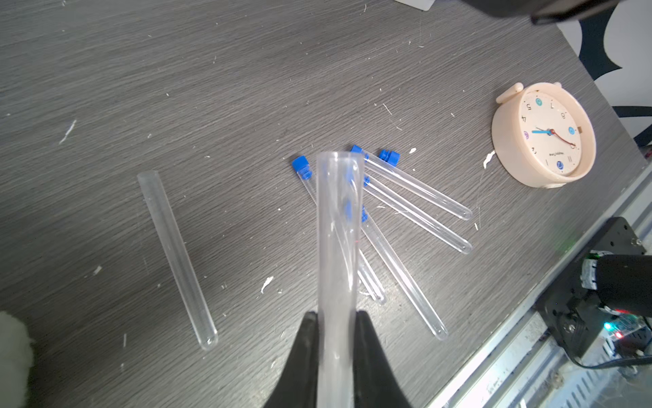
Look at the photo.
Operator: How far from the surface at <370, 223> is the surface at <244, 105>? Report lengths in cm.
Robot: 17.5cm.
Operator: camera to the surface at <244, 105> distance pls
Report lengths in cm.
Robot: 23.7cm.
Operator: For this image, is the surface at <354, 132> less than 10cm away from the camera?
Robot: No.
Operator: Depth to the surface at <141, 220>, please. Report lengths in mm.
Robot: 196mm.
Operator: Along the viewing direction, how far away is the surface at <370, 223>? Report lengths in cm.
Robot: 24.0cm.
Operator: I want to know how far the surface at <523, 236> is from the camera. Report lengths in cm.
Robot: 28.4cm.
